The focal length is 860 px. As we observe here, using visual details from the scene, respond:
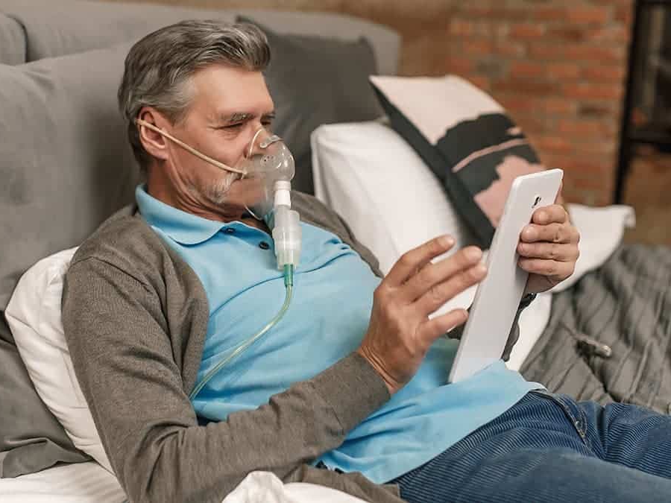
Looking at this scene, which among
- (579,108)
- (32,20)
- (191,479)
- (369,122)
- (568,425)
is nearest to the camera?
(191,479)

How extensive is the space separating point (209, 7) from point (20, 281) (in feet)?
4.12

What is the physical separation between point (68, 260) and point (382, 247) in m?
0.70

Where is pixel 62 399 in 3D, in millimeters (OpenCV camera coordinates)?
(-369, 201, 1176)

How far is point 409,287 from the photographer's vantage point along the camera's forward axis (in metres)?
1.00

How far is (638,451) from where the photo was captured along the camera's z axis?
3.71ft

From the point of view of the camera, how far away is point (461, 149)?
1.92 m

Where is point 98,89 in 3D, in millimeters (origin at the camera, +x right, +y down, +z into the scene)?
(-388, -266, 1416)

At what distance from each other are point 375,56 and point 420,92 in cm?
44

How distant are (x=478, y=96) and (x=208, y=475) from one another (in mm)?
1508

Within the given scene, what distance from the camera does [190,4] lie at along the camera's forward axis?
219 cm

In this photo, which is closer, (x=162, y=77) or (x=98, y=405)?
(x=98, y=405)

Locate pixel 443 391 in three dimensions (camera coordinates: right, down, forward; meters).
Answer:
(0.14, 0.18, 1.11)

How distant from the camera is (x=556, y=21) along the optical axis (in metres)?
3.49

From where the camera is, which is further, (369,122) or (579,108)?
(579,108)

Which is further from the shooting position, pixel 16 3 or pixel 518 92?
pixel 518 92

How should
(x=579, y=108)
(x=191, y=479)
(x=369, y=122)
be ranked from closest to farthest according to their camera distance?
(x=191, y=479) < (x=369, y=122) < (x=579, y=108)

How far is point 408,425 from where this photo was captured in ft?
3.56

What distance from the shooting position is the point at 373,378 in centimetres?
102

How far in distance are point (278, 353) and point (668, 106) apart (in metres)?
2.92

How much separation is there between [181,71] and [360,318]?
442mm

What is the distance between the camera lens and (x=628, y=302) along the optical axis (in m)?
1.90

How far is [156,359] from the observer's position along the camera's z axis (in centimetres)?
103
